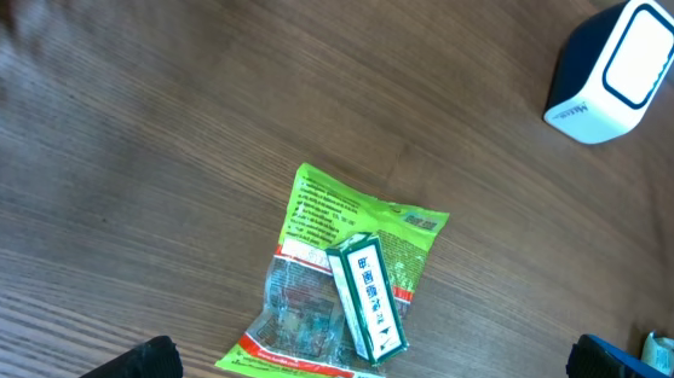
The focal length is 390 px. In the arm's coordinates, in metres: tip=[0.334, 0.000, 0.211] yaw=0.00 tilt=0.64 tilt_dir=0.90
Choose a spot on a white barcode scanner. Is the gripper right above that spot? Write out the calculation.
White barcode scanner: pixel (622, 47)
Where the gripper would land: (252, 270)
Offset right in the picture ~ 0.326 m
Offset up in the picture ~ 0.209 m
Picture right, in the arm's axes = (cos(yaw), sin(yaw)) = (cos(0.00), sin(0.00)) = (1.000, 0.000)
Picture up, in the arm's axes = (-sin(yaw), cos(yaw)) = (0.000, 1.000)
Move = offset right * picture right + offset up * picture up = 0.326 * (1.000, 0.000) + 0.209 * (0.000, 1.000) = (0.326, 0.209) m
Target = tip + move = (0.334, 0.000) + (0.326, 0.209) = (0.660, 0.209) m
Length of the move = sqrt(0.326**2 + 0.209**2) = 0.387 m
Lined up (within 0.02 m)? 0.387 >= 0.02, so no
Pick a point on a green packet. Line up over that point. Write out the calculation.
Green packet: pixel (294, 350)
Where the gripper would land: (252, 270)
Offset right in the picture ~ 0.026 m
Offset up in the picture ~ -0.056 m
Picture right, in the arm's axes = (cos(yaw), sin(yaw)) = (cos(0.00), sin(0.00)) = (1.000, 0.000)
Picture up, in the arm's axes = (-sin(yaw), cos(yaw)) = (0.000, 1.000)
Move = offset right * picture right + offset up * picture up = 0.026 * (1.000, 0.000) + (-0.056) * (0.000, 1.000) = (0.026, -0.056) m
Target = tip + move = (0.334, 0.000) + (0.026, -0.056) = (0.360, -0.056) m
Length of the move = sqrt(0.026**2 + (-0.056)**2) = 0.062 m
Lined up before the move (within 0.02 m)? 0.062 >= 0.02, so no
